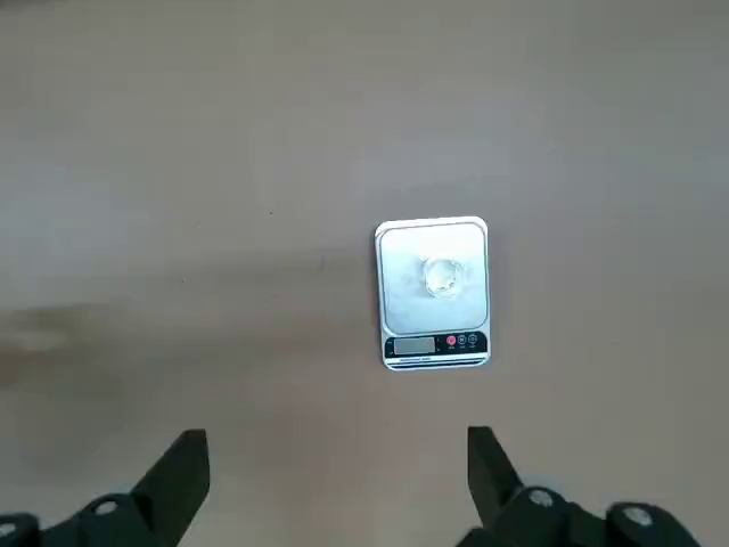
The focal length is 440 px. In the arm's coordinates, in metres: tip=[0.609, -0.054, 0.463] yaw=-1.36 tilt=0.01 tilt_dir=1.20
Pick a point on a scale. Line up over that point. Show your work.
Scale: pixel (431, 259)
Going straight down, the gripper lands at: (362, 278)
Offset right in the picture ≈ 0.088 m
Offset up in the picture ≈ 0.028 m
Picture right, in the arm's axes = (cos(yaw), sin(yaw)) = (cos(-1.36), sin(-1.36)) = (0.209, -0.978)
Picture up, in the arm's axes = (-sin(yaw), cos(yaw)) = (0.978, 0.209)
Move = offset right × picture right + offset up × picture up = 0.088 × (0.209, -0.978) + 0.028 × (0.978, 0.209) = (0.046, -0.080) m
Target = tip + move = (0.609, -0.054) + (0.046, -0.080) = (0.655, -0.134) m
Distance to move = √(0.046² + (-0.080)²) = 0.092 m
Lined up already (within 0.02 m)? 0.092 ≥ 0.02, so no
